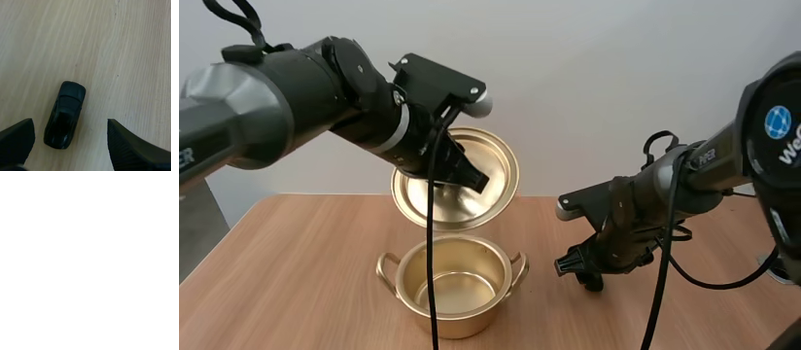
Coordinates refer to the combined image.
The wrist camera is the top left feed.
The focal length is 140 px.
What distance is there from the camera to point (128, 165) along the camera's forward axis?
72 millimetres

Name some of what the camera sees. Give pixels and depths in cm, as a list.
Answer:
- black car (65,114): 13.0 cm

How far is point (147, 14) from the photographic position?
0.643 ft

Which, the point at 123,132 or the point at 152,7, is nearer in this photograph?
the point at 123,132

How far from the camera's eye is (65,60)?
16.3 cm

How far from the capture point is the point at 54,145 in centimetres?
12.6

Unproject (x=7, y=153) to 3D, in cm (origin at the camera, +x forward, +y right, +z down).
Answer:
(8.0, -4.6, 4.0)

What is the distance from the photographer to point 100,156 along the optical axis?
0.148 m

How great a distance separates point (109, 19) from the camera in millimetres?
184

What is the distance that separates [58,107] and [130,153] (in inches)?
3.17

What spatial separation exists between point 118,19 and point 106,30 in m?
0.025

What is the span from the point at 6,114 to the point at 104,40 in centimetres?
14.1

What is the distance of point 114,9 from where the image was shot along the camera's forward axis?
18.8 cm

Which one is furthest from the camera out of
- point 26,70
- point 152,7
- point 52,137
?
point 152,7

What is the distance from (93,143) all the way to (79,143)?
0.016m

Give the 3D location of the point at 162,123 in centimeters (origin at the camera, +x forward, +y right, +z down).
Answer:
(16.8, 9.5, 4.7)

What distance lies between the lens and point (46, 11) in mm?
171

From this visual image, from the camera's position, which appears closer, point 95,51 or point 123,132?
point 123,132
